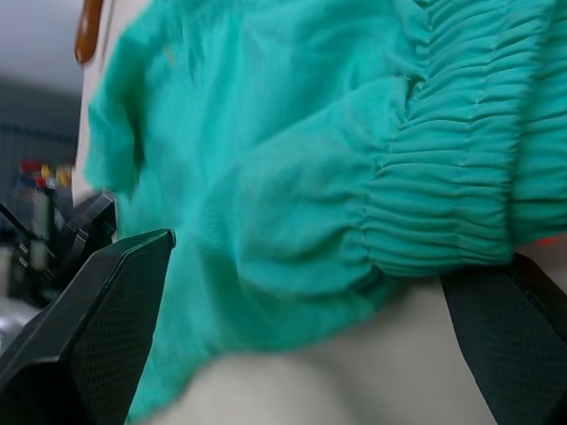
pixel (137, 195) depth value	26cm
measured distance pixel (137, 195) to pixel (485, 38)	24cm
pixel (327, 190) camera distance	8cm
